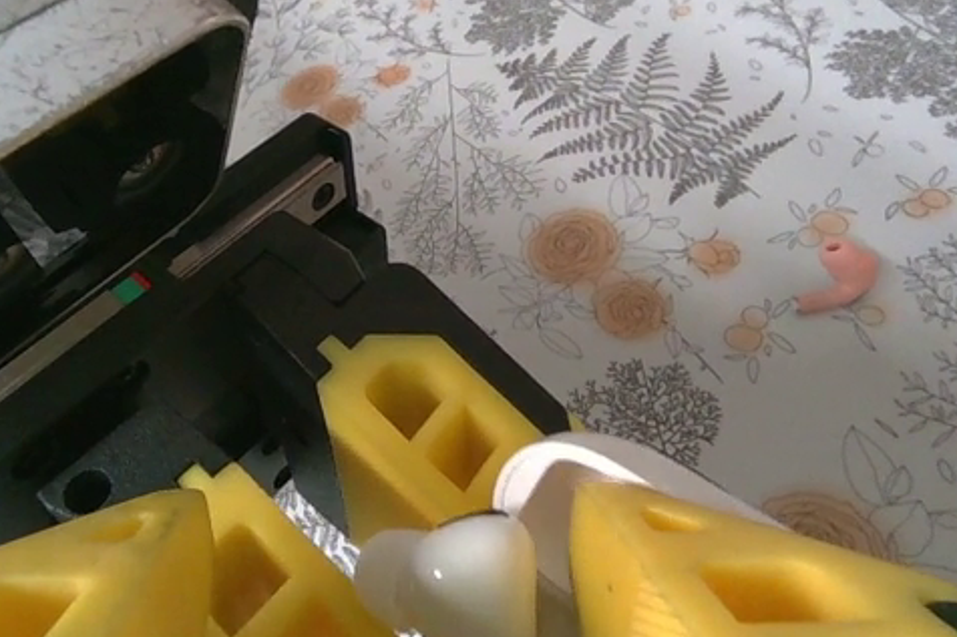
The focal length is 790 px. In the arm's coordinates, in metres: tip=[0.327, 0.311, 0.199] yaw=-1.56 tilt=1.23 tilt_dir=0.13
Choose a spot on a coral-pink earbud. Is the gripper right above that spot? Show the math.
Coral-pink earbud: pixel (851, 264)
Going straight down, the gripper lands at: (402, 536)
Gap right in the image ≈ 0.120 m
Gap up in the image ≈ 0.142 m
Image right, in the arm's axes = (cos(yaw), sin(yaw)) = (cos(-1.56), sin(-1.56)) = (0.011, -1.000)
Image up, in the arm's axes = (-sin(yaw), cos(yaw)) = (1.000, 0.011)
Move = gap right × image right + gap up × image up = 0.120 × (0.011, -1.000) + 0.142 × (1.000, 0.011) = (0.143, -0.118) m
New position = tip + move = (0.327, 0.311) + (0.143, -0.118) = (0.470, 0.193) m
Distance to move = √(0.143² + (-0.118)²) = 0.185 m
Lined up (within 0.02 m)? 0.185 ≥ 0.02, so no
